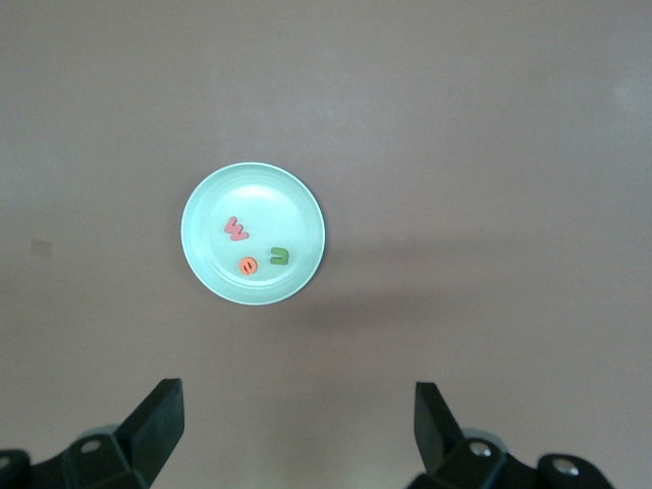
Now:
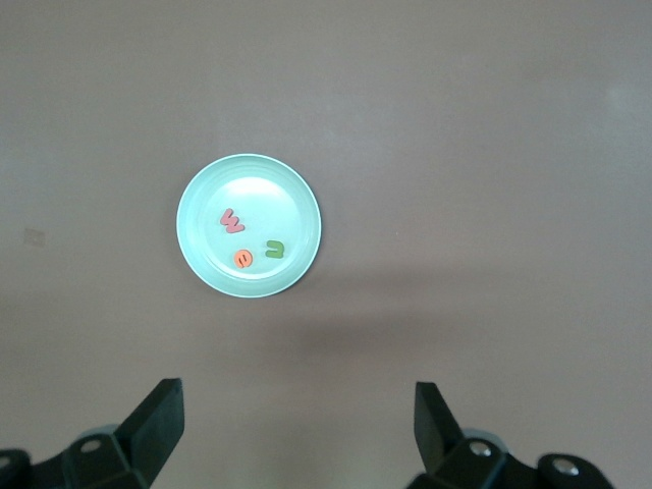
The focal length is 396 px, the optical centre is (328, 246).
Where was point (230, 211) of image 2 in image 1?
[234, 219]
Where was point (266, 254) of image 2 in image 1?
[271, 261]
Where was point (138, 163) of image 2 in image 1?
[140, 172]
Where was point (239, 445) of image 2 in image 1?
[249, 445]
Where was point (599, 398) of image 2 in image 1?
[601, 396]
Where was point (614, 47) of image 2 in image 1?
[622, 44]
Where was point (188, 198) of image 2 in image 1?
[192, 207]
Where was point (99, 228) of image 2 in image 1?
[104, 238]
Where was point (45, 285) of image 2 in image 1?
[54, 294]
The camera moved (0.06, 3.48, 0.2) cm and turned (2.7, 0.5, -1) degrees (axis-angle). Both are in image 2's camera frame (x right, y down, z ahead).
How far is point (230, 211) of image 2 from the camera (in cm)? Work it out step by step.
Match in image 1: (234, 219)
Lens distortion: small
Without the rotation = (234, 219) rotated by (-2.7, -0.5, 1) degrees = (231, 236)
Parallax in y = 236 - 211 = 25 px
Pixels from centre = 236 - 246 = -10 px
Depth = (focal length × move down - pixels from centre × move ahead) / parallax = (396 × 3.48 - (-10) × 0.2) / 25 = (1378.08 - (-2)) / 25 = 1380.08 / 25 = 55.2 cm
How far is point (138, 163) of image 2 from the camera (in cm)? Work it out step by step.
Match in image 1: (140, 172)
Lens distortion: small
Without the rotation = (140, 172) rotated by (-2.7, -0.5, 1) degrees = (138, 188)
Parallax in y = 188 - 163 = 25 px
Pixels from centre = 188 - 246 = -58 px
Depth = (focal length × move down - pixels from centre × move ahead) / parallax = (396 × 3.48 - (-58) × 0.2) / 25 = (1378.08 - (-11.6)) / 25 = 1389.68 / 25 = 55.6 cm
